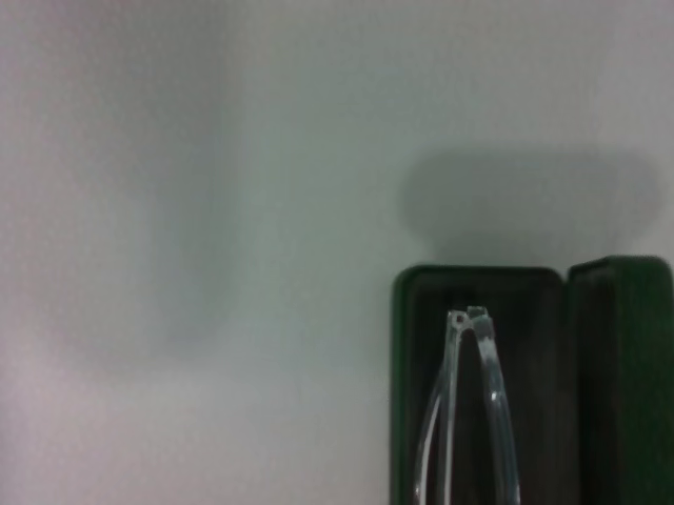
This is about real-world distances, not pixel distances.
**What is the distance between point (283, 93) and point (210, 442), measured point to point? Round it.**
5 inches

**Would point (468, 27) be more than 5 inches from the camera in this shot? Answer yes or no.**
yes

**dist point (8, 450) to point (468, 27)? Round it.**
9 inches

